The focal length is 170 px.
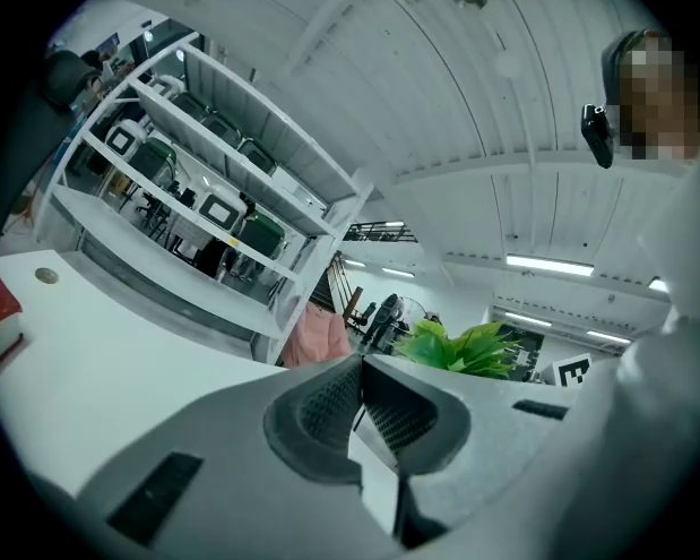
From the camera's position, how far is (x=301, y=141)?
3.252ft

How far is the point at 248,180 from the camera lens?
3.365 ft

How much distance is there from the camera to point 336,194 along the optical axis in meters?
1.492

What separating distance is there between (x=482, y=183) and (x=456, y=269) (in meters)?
2.549

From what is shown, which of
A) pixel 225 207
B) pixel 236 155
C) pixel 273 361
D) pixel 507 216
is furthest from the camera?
pixel 507 216

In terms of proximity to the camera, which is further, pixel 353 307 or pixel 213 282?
pixel 353 307

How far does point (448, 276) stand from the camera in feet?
12.066

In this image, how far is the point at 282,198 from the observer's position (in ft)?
3.541

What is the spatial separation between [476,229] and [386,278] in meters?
3.407

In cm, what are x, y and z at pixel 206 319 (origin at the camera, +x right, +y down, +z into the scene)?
(-134.2, 38.6, 133.4)

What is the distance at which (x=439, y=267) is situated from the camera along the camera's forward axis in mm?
3492

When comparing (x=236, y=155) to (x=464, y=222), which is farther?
(x=464, y=222)

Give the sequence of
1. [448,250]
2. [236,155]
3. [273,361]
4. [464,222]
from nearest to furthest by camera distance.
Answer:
1. [236,155]
2. [273,361]
3. [464,222]
4. [448,250]

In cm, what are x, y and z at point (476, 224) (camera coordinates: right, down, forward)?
(192.2, -82.5, 213.6)

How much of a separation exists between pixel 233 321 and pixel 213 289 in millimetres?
387

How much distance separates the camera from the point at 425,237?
284.3cm

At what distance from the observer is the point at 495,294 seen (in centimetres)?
361.5

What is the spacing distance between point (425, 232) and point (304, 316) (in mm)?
2475

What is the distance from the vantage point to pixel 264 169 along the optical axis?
0.962 meters

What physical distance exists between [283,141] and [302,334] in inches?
60.40

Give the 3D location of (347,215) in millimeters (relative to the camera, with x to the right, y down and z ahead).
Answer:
(-20, -509, 1289)

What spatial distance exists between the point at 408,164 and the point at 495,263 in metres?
2.345
